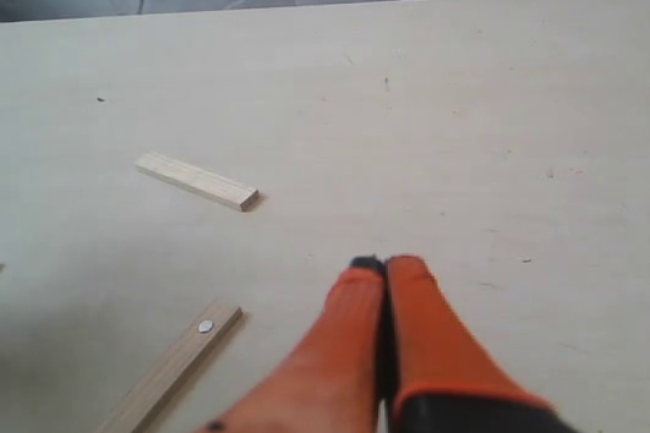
Operator: From the camera's perspective, should a hand pushing the holed stick at 160,378 sideways toward the gripper start on its left or right side?
1: right 2: left
Robot: 2
Operator: If a marble started at the holed stick at 160,378 and rolled straight toward the left edge of the photo, would it cross the photo's centre line?
1: no 2: yes
Robot: 1
Operator: If the image were flipped top to bottom before planning, on which side, right or left, would the plain stick at 197,181 appear?
1: right 2: left
Robot: 2
